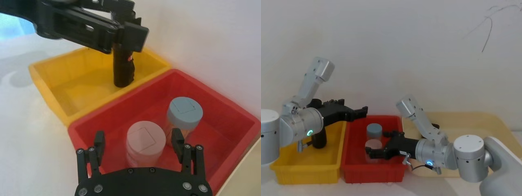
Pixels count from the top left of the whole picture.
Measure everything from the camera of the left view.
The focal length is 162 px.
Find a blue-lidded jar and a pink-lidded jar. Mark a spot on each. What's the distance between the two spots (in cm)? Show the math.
Blue-lidded jar: at (184, 112), depth ≈ 23.6 cm
Pink-lidded jar: at (146, 141), depth ≈ 20.0 cm
Difference across the image ≈ 6.7 cm
Depth difference = 23.6 - 20.0 = 3.6 cm
Distance = √(difference across the image² + depth difference²) = √(6.7² + 3.6²) = 7.6 cm
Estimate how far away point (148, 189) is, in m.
0.098
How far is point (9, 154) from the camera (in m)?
0.265
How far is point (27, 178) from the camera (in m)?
0.241
